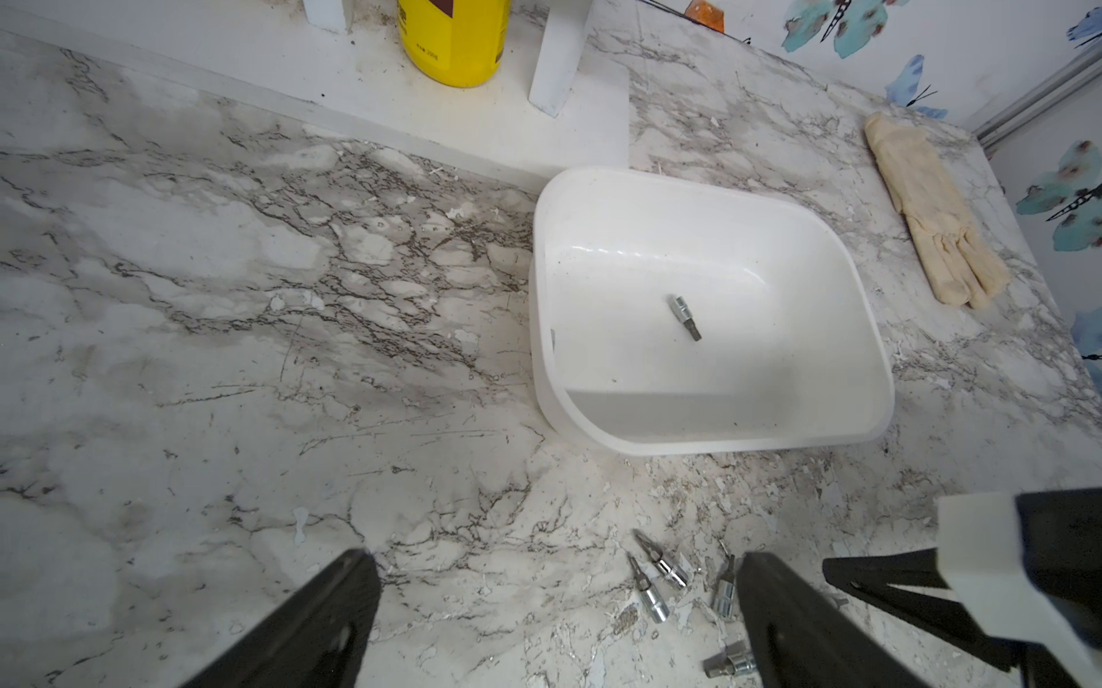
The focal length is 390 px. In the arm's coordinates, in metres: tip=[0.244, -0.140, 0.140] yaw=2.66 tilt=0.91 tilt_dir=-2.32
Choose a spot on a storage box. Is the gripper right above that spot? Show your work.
Storage box: at (744, 368)
Spot straight below the gripper: (478, 544)
Gap right in the picture: about 0.197 m
Gap up in the picture: about 0.113 m
Picture right, in the arm's axes = (cos(yaw), sin(yaw)) = (cos(2.66), sin(2.66)) = (-0.886, 0.463)
Picture up, in the arm's axes = (-sin(yaw), cos(yaw)) = (-0.463, -0.886)
Move = gap right * picture right + gap up * picture up = 0.197 * (-0.886, 0.463) + 0.113 * (-0.463, -0.886) = (-0.227, -0.009) m
Goal = tip + move = (0.244, -0.140) + (-0.227, -0.009) = (0.017, -0.149) m
Distance to move = sqrt((-0.227)^2 + (-0.009)^2) = 0.227 m
Lined up (within 0.02 m)? 0.227 >= 0.02, so no
